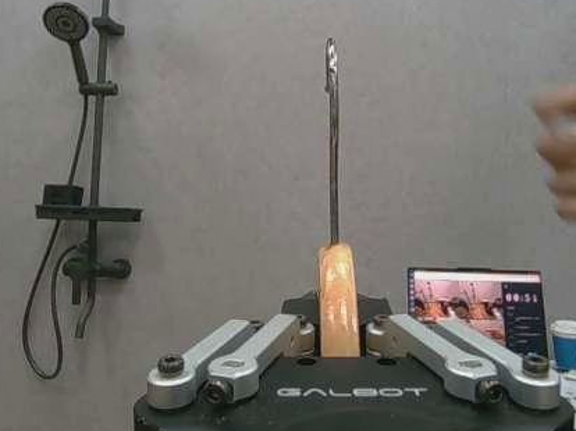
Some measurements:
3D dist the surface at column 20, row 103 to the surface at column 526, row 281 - 5 feet.
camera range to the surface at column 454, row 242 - 5 feet.
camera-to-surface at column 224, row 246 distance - 5 feet.
